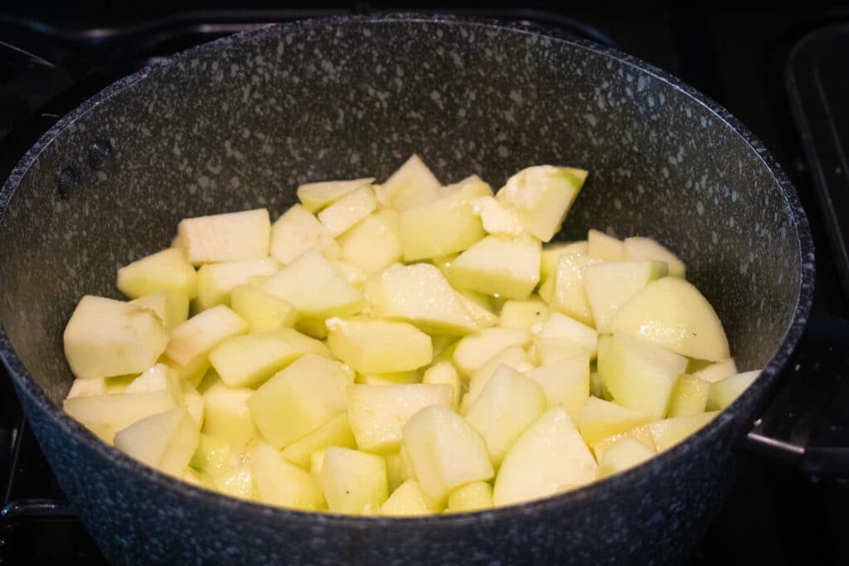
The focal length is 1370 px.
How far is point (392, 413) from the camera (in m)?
0.382
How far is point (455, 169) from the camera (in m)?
0.471
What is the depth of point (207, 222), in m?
0.448
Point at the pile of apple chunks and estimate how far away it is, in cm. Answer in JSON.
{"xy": [400, 349], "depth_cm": 40.4}
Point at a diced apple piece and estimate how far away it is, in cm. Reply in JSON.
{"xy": [674, 320], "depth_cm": 40.7}
